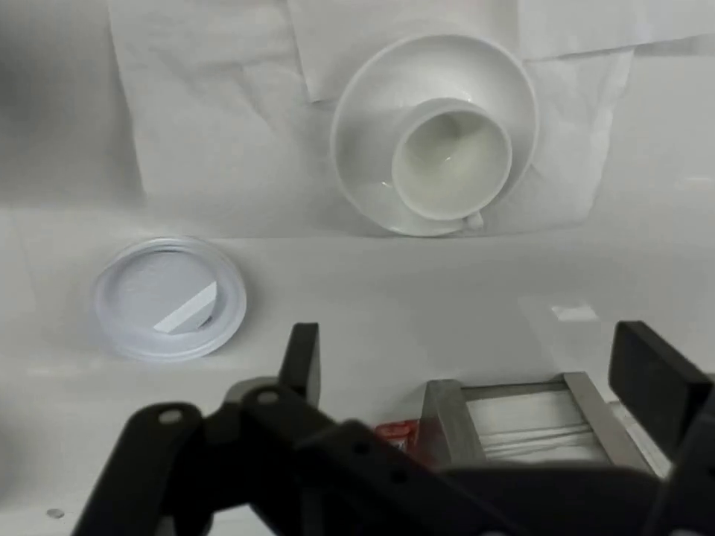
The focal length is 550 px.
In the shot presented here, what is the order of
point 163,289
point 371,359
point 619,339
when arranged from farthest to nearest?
point 371,359, point 163,289, point 619,339

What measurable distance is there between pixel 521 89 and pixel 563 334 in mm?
212

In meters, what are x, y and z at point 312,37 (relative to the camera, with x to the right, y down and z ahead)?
(-0.023, -0.120, 0.286)

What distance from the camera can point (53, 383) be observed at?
0.399 meters

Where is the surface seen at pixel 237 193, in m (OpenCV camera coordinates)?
(-0.072, -0.045, 0.330)

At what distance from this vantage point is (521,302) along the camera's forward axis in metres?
0.408

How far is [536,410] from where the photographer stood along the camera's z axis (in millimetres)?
430

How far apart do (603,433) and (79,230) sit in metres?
0.381

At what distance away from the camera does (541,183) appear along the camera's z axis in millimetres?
351

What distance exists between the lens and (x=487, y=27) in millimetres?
293

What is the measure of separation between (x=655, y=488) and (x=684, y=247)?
14.40 inches

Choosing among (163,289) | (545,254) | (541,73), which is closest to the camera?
(541,73)

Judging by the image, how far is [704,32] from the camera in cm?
30.7

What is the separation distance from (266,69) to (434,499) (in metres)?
0.262

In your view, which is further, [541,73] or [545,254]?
[545,254]

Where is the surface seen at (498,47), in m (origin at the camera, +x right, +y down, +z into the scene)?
(0.075, -0.117, 0.289)

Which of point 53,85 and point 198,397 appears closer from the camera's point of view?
point 53,85

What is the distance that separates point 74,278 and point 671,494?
0.355 m

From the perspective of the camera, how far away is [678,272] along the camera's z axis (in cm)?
40.9

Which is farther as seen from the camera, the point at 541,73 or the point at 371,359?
the point at 371,359

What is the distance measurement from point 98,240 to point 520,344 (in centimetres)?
31.4

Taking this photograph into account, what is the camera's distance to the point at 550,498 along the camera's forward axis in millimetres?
88

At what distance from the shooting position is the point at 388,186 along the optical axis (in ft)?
1.058
